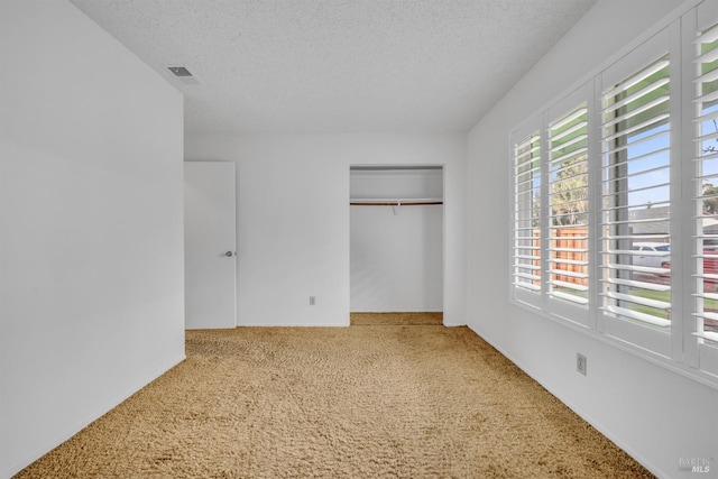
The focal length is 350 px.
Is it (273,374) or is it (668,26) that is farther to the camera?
(273,374)

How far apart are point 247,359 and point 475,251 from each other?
2.65 meters

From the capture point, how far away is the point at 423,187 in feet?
16.3

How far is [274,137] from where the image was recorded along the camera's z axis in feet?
14.0

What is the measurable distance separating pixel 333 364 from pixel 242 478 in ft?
4.86

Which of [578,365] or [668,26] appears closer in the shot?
[668,26]

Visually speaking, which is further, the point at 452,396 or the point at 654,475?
the point at 452,396

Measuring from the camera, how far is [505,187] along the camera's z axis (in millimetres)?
3168

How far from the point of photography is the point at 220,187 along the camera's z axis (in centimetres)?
410

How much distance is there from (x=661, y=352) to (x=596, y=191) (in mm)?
859

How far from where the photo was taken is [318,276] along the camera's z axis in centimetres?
425

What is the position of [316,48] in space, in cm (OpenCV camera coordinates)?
(-29, -130, 237)

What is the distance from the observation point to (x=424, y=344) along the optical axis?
352 centimetres

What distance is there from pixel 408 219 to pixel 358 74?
2577 mm

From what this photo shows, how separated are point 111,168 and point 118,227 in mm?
370

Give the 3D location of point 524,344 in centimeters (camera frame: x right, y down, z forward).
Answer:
(132, 84, 277)

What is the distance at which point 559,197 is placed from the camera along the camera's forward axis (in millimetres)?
2305

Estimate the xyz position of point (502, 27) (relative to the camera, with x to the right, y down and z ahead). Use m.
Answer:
(0.88, -1.30, 2.14)

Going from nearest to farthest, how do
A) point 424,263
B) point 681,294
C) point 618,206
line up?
1. point 681,294
2. point 618,206
3. point 424,263

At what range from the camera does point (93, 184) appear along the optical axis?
204cm

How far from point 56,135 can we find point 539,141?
3045mm

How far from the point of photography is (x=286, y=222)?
4254mm

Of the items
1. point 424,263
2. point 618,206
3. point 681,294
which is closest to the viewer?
point 681,294
